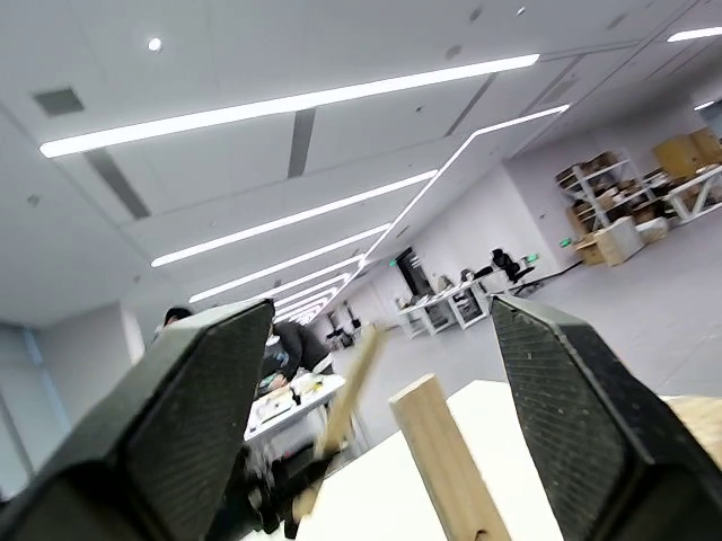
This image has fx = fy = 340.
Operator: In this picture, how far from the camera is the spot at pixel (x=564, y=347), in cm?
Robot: The camera is 6.5 cm from the spot at pixel (x=564, y=347).
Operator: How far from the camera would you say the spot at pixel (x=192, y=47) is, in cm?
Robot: Looks like 172.2 cm.
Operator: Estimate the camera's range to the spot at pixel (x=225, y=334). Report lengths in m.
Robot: Its depth is about 0.073 m.
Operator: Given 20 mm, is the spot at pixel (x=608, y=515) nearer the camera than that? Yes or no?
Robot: No.
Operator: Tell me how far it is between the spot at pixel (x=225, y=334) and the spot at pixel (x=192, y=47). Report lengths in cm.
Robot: Around 223.3 cm.
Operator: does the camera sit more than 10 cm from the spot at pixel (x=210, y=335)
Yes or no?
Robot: No.
